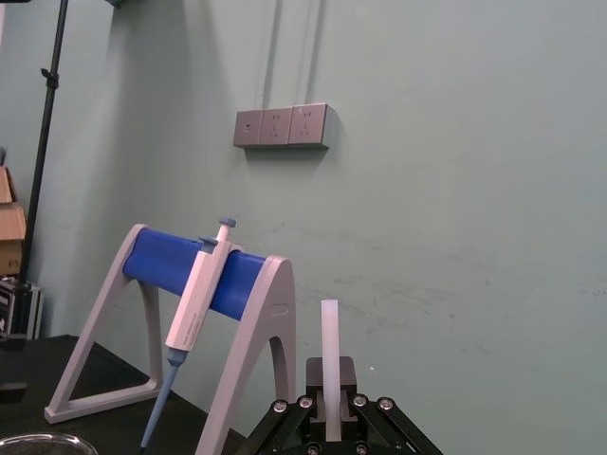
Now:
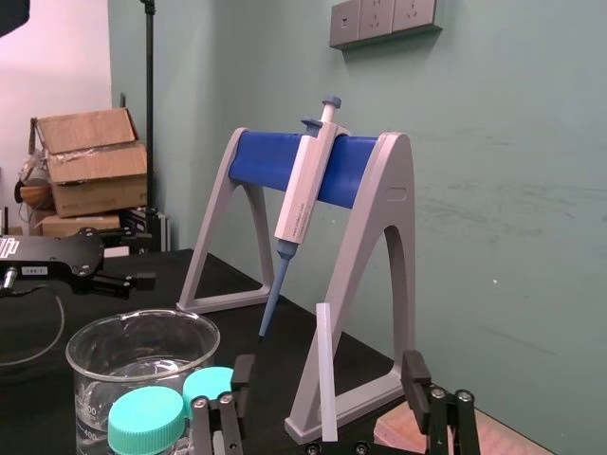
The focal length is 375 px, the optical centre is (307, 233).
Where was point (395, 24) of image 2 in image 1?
[290, 137]
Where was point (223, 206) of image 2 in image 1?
[114, 300]
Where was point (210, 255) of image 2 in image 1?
[93, 346]
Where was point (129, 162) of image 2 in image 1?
[2, 226]
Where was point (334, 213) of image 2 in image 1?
hidden
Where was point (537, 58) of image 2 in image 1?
[399, 183]
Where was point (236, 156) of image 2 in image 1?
[133, 252]
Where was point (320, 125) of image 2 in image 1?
[215, 243]
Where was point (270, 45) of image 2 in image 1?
[177, 132]
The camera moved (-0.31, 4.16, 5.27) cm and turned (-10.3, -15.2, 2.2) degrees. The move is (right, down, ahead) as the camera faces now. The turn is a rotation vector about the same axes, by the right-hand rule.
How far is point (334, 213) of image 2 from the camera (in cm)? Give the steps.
Same point in image 1: hidden, so can't triangulate
Estimated depth ≈ 91.6 cm
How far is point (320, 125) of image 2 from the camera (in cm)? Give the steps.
Same point in image 1: (215, 243)
Lens distortion: small
Corrected for the turn = (215, 243) rotated by (10.3, 15.2, -2.2) degrees = (315, 177)
Disparity in y = 177 − 125 = 52 px
Pixels from centre = 177 − 233 = -56 px
Depth = (focal length × move down − pixels from centre × move ahead) ÷ disparity = (375 × 4.16 − (-56) × 5.27) ÷ 52 = (1560 − (-295.12)) ÷ 52 = 1855.12 ÷ 52 = 35.7 cm
